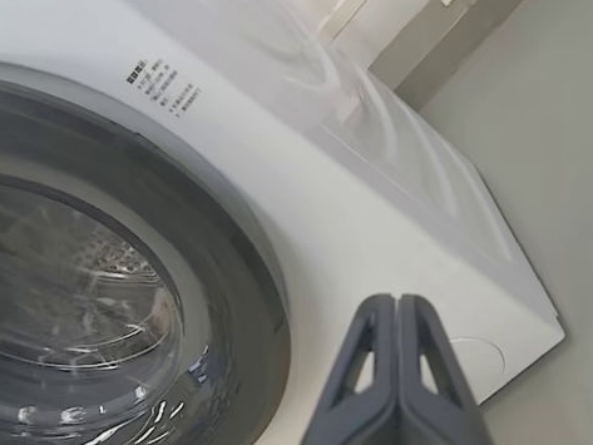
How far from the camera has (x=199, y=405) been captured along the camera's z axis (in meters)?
0.559

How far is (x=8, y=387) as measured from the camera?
0.634 meters

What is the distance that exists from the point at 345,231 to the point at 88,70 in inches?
8.62

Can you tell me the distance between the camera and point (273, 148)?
1.496ft

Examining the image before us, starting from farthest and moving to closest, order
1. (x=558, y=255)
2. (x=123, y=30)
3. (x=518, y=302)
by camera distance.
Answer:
1. (x=558, y=255)
2. (x=518, y=302)
3. (x=123, y=30)

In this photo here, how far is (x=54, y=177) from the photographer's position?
0.441 metres

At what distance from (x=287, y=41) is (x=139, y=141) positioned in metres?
0.225

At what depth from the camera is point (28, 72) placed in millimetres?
427

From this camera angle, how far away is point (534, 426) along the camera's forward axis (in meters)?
0.566

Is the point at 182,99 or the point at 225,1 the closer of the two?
the point at 182,99

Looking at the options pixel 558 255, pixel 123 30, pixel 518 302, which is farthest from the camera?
pixel 558 255

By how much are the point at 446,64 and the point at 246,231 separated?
2.564 ft

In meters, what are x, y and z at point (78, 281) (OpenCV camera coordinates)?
(-0.185, 0.050, 0.554)

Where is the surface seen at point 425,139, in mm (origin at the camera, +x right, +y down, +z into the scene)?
(150, -96, 694)

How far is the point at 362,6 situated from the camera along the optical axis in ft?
3.697

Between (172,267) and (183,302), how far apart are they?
4.0 cm

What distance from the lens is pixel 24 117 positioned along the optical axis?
402mm

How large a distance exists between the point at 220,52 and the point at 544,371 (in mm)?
428

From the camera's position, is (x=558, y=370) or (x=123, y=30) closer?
(x=123, y=30)

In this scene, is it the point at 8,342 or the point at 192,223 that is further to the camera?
the point at 8,342

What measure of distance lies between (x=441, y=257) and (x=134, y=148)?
0.254 m

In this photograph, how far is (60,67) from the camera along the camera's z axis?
17.00 inches

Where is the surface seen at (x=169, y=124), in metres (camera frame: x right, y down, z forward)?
(-0.089, -0.070, 0.450)
